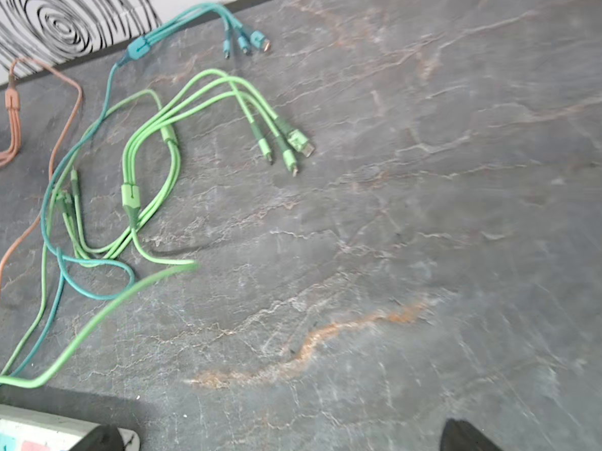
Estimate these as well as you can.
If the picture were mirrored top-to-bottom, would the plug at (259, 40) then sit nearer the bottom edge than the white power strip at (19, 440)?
Yes

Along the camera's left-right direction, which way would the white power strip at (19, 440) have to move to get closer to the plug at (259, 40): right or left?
Right

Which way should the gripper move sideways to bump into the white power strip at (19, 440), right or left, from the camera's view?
Left

